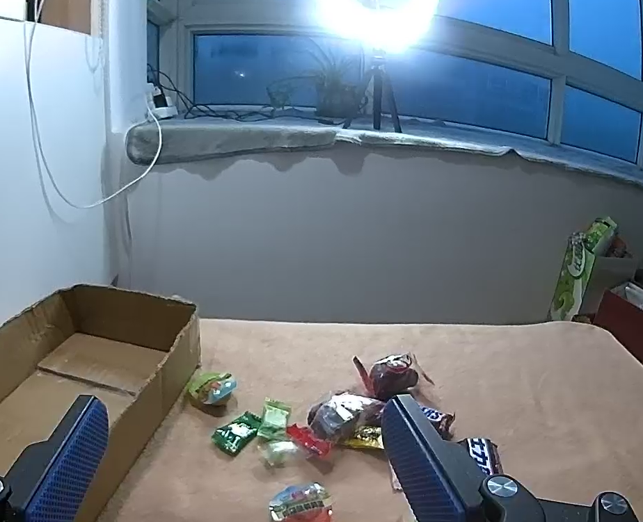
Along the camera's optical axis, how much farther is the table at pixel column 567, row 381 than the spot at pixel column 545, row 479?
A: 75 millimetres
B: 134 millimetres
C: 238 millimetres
B: 134 millimetres
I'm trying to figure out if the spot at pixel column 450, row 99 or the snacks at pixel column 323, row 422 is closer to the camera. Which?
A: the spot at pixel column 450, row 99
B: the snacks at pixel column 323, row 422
B: the snacks at pixel column 323, row 422
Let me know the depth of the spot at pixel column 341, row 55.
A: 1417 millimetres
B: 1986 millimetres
A: 1417 millimetres
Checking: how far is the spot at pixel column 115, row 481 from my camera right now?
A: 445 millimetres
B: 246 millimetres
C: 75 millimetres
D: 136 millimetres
B: 246 millimetres
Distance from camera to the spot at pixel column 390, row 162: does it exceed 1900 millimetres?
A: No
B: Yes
A: No
